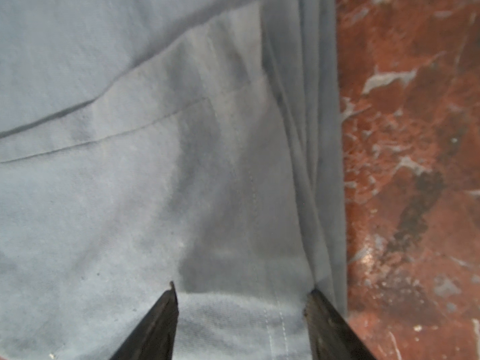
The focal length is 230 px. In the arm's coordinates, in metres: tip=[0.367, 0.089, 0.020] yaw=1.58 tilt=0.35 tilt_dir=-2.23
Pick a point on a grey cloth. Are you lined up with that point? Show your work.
Grey cloth: at (131, 123)
Going straight down, the gripper lands at: (240, 292)
Gap right in the image ≈ -0.040 m
Gap up in the image ≈ 0.067 m
Image right, in the arm's axes = (cos(yaw), sin(yaw)) = (cos(1.58), sin(1.58)) = (-0.009, 1.000)
Image up, in the arm's axes = (-sin(yaw), cos(yaw)) = (-1.000, -0.009)
Move = gap right * image right + gap up * image up = -0.040 * (-0.009, 1.000) + 0.067 * (-1.000, -0.009) = (-0.067, -0.041) m
New position = tip + move = (0.367, 0.089) + (-0.067, -0.041) = (0.300, 0.048) m
Distance to move = sqrt((-0.067)^2 + (-0.041)^2) = 0.079 m
Lined up (within 0.02 m)? 0.079 >= 0.02, so no
